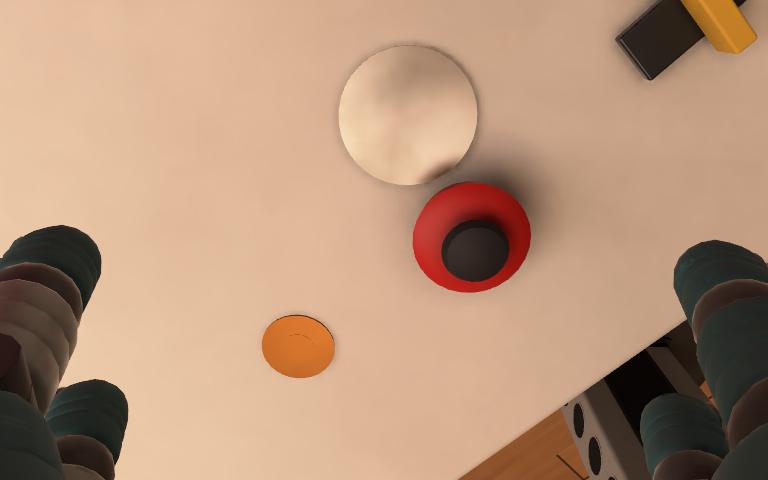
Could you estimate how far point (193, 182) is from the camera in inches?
15.67

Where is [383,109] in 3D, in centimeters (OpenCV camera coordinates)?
(0.0, -8.4, 37.5)

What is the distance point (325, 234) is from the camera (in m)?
0.412

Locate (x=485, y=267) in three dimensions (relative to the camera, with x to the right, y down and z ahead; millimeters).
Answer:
(61, 17, 351)

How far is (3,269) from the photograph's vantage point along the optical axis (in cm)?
9.7

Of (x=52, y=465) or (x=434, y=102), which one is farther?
(x=434, y=102)

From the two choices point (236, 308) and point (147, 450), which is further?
point (147, 450)

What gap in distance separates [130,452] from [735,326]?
0.508m

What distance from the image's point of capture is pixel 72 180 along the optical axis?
1.306 feet

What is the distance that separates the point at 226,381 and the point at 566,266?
276 millimetres

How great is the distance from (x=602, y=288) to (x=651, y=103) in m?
0.134

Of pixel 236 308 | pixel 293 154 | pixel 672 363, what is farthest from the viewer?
pixel 672 363

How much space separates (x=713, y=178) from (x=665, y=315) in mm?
107

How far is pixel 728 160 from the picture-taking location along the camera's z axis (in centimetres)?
38.9

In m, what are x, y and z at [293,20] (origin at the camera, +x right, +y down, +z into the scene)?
(-0.056, -0.135, 0.358)

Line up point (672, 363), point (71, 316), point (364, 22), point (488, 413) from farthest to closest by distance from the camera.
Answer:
point (672, 363)
point (488, 413)
point (364, 22)
point (71, 316)

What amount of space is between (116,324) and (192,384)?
75 mm

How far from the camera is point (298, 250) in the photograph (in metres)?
0.416

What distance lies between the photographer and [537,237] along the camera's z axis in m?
0.411

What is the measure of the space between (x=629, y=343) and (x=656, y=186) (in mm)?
125

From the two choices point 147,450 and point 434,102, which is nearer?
point 434,102

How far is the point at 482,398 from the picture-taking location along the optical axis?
0.464m

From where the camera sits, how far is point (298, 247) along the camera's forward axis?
16.36 inches
